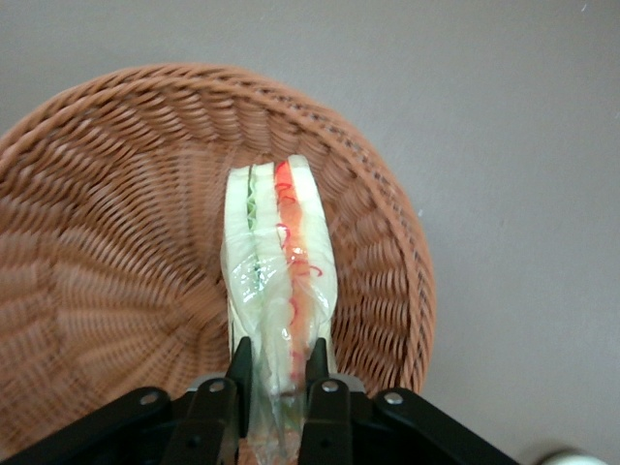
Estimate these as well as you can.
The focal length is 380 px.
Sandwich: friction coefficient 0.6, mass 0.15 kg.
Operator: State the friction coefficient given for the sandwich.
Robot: The friction coefficient given for the sandwich is 0.6.
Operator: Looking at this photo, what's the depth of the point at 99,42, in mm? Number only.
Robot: 259
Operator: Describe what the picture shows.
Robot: A black gripper holds a plastic-wrapped sandwich over a round brown wicker basket on a plain grey surface.
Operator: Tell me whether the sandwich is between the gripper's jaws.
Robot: Yes, the sandwich is between the gripper's jaws.
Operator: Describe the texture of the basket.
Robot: The basket has a woven wicker texture.
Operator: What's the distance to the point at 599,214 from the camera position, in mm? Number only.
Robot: 279
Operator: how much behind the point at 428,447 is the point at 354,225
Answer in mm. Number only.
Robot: 153
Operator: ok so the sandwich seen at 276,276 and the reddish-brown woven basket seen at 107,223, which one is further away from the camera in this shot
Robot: reddish-brown woven basket
